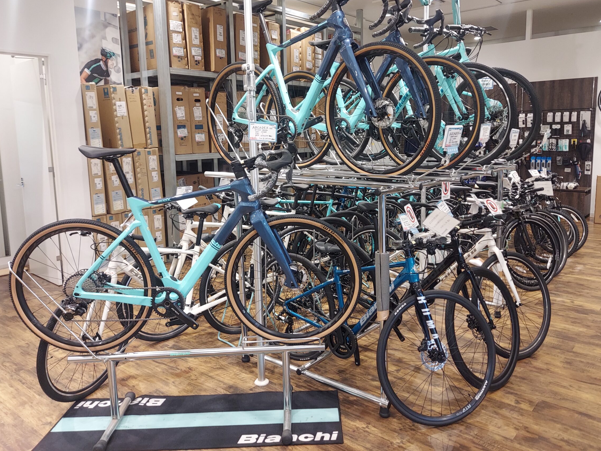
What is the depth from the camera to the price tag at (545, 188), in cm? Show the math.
Opposite edges: (533, 187), (552, 188)
Actual size parallel to the image plane ≈ 18.4 cm
Size in pixels = √((552 − 533)² + (188 − 187)²) = 19 px
Focal length ≈ 490 px
Distance from the camera = focal length × actual size / size in pixels = 490 × 18.4 / 19 = 474.5 cm
